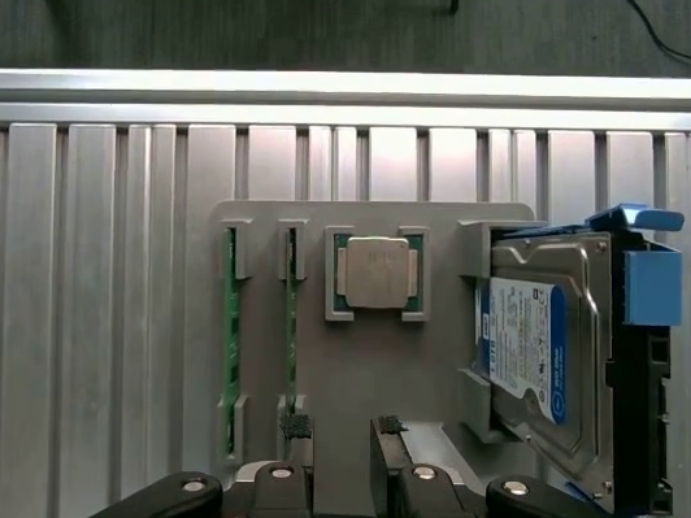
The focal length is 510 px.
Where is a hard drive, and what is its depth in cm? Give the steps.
Position in the image: (576, 375)
Opposite edges: (570, 233), (574, 485)
Apparent size = √((574 - 570)² + (485 - 233)²) = 252 px
Actual size ≈ 10.0 cm
Distance = focal length × actual size / apparent size = 510 × 10.0 / 252 = 20.2 cm
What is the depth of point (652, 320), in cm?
17.6
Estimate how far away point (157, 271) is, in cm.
33.4
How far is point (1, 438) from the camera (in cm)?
32.9
